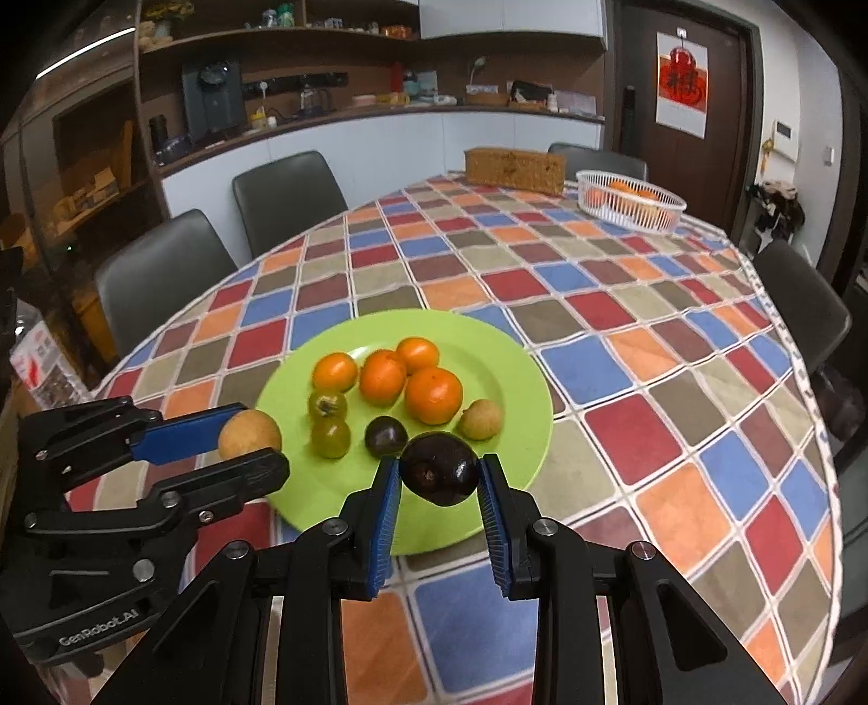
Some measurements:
Query: need width of the dark purple fruit located at column 438, row 466
Round it. Reply in plain English.
Result: The estimated width of the dark purple fruit located at column 438, row 466 is 1 inch.
Query: Find the distance between the dark purple fruit located at column 438, row 466 and the camera. Round it. Reply in plain English.
Result: The dark purple fruit located at column 438, row 466 is at a depth of 4 inches.
Query: Can you tell me whether the woven brown box located at column 541, row 172 or the white basket is closer to the camera? Reply in plain English.
Result: Of the woven brown box located at column 541, row 172 and the white basket, the one in front from the camera's view is the white basket.
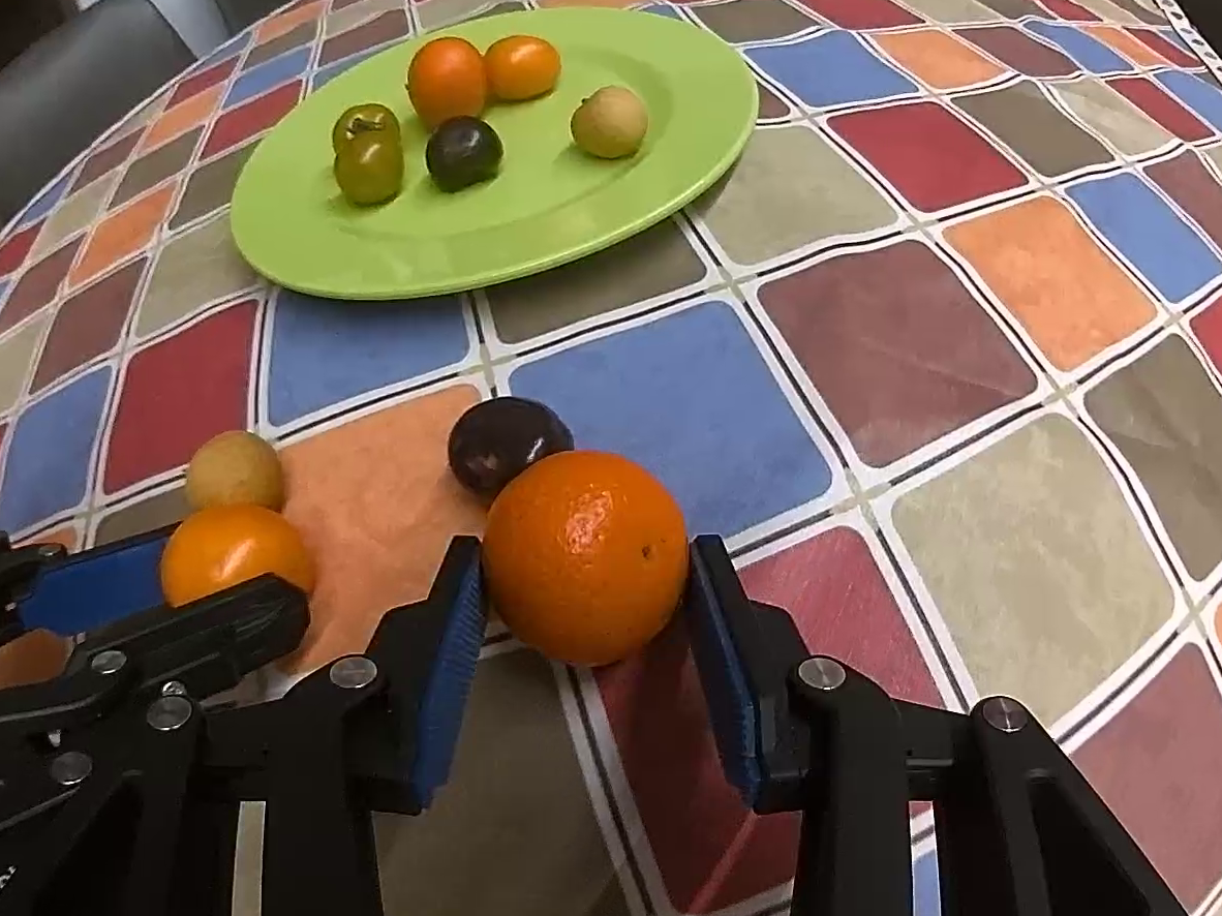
Query: Find the distance between the tan fruit located at column 234, row 468 and the camera. Round it. Reply in plain English.
Result: The tan fruit located at column 234, row 468 is at a depth of 6 inches.
Query: Can you tell me whether the glossy orange located at column 584, row 538 or the green plate is closer to the camera? Reply in plain English.
Result: Of the glossy orange located at column 584, row 538 and the green plate, the one in front from the camera's view is the glossy orange.
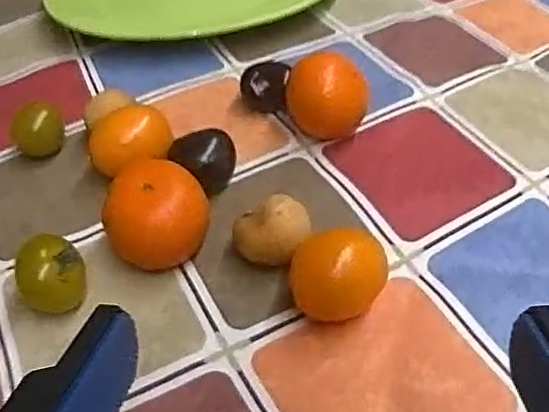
Query: Find the distance between the green fruit located at column 46, row 268 and the camera. Round it. Reply in plain English.
Result: The green fruit located at column 46, row 268 is at a depth of 7 inches.
